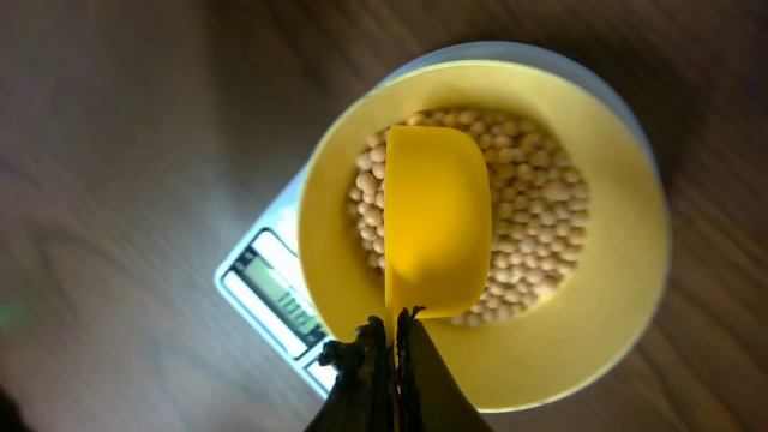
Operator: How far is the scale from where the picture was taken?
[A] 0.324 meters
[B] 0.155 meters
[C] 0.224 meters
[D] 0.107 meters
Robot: [C]
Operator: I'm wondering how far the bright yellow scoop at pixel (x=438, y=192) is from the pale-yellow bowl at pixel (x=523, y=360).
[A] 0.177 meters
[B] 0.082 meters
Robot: [B]
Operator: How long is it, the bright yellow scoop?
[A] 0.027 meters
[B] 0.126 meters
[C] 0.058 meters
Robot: [C]
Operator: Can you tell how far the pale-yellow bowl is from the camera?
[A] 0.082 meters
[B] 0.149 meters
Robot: [B]
